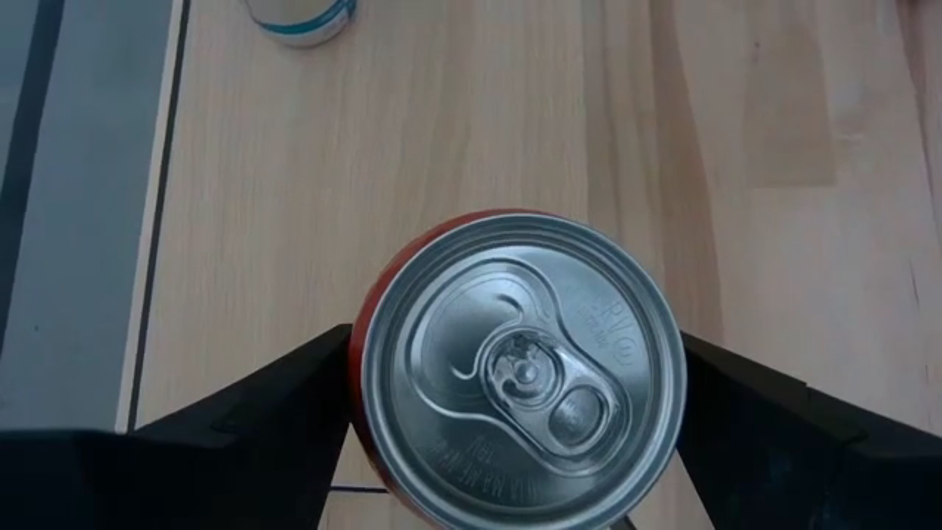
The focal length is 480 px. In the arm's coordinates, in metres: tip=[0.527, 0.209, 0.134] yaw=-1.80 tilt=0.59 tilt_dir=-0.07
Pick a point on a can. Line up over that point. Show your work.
Can: pixel (518, 368)
Going straight down, the gripper lands at: (518, 352)
Gap right in the picture ≈ 0.001 m
Gap up in the picture ≈ -0.004 m
Picture right, in the arm's axes = (cos(yaw), sin(yaw)) = (cos(-1.80), sin(-1.80)) = (-0.227, -0.974)
Picture up, in the arm's axes = (-sin(yaw), cos(yaw)) = (0.974, -0.227)
Move = gap right · picture right + gap up · picture up = 0.001 · (-0.227, -0.974) + (-0.004) · (0.974, -0.227) = (-0.004, 0.000) m
New position = tip + move = (0.527, 0.209) + (-0.004, 0.000) = (0.523, 0.209) m
Distance to move = √((-0.004)² + 0.000²) = 0.004 m
Lined up before moving (within 0.02 m)? 0.004 < 0.02, so yes
